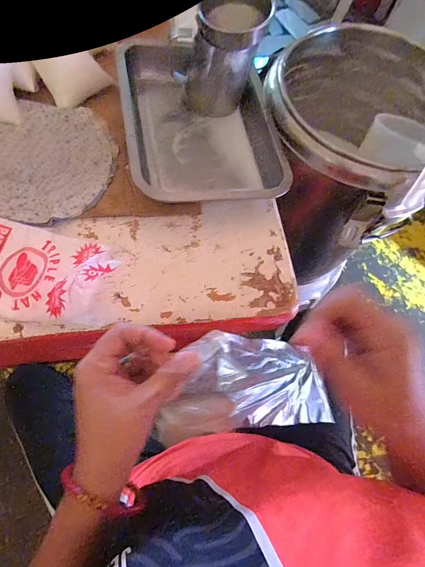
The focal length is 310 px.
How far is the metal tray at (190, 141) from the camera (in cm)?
39.4
